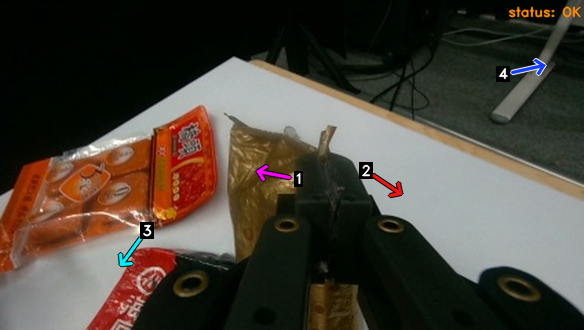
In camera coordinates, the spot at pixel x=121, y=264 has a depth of 31.5 centimetres.
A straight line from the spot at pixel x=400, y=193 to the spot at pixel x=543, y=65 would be 146.1 centimetres long.
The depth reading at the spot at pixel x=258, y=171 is 13.6 centimetres.
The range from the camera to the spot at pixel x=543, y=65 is 130.0 centimetres.
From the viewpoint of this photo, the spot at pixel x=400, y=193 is 32.6 centimetres away.
